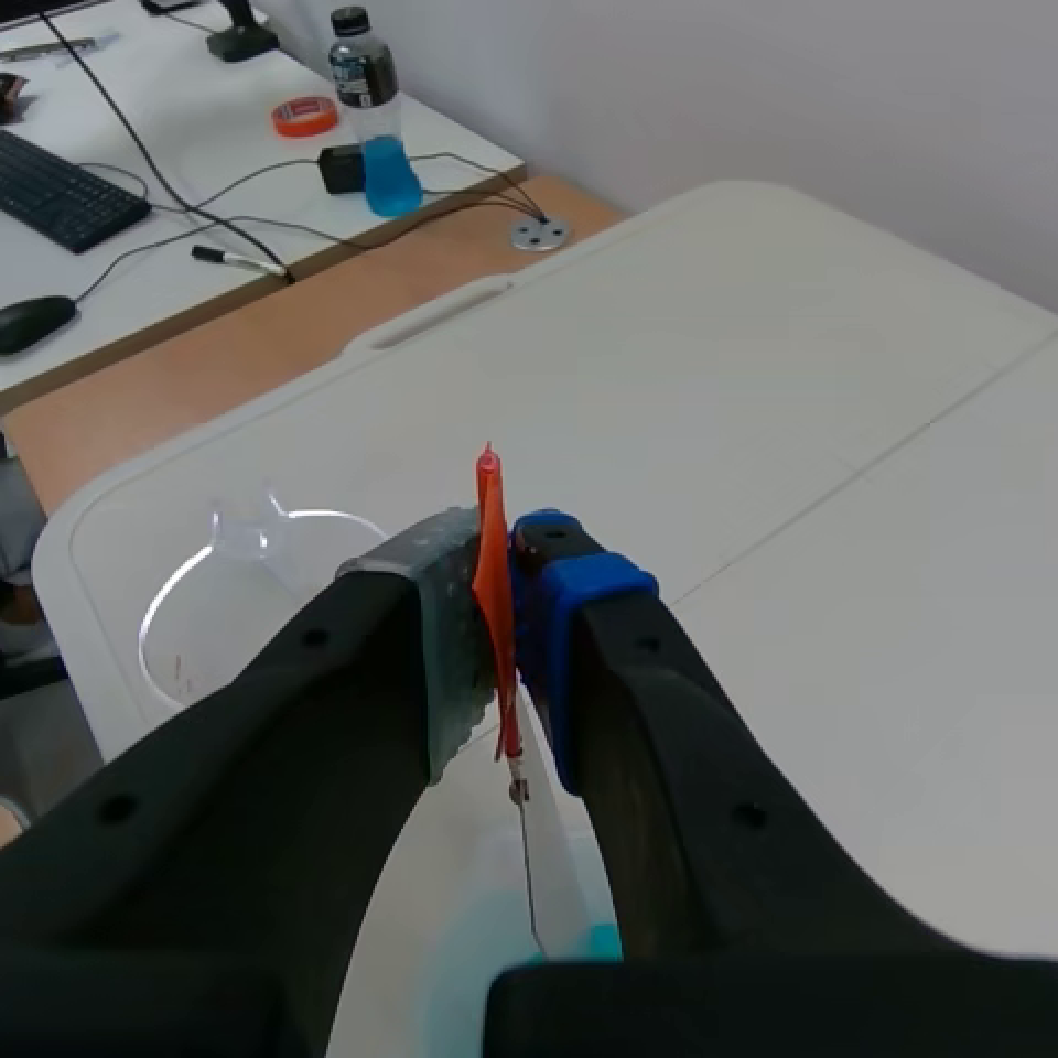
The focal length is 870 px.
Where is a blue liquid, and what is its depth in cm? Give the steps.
Position in the image: (393, 188)
Endpoints: (389, 137), (394, 214)
Size in the image = √((394 - 389)² + (214 - 137)²) = 77 px
True size ≈ 8.6 cm
Distance = focal length · true size / size in the image = 870 · 8.6 / 77 = 97.2 cm
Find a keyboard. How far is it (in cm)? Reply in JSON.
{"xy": [27, 181], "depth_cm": 113.8}
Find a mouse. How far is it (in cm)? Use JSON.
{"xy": [20, 325], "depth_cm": 91.2}
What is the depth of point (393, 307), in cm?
93.0
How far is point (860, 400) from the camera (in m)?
0.48
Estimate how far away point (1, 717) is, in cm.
148.9
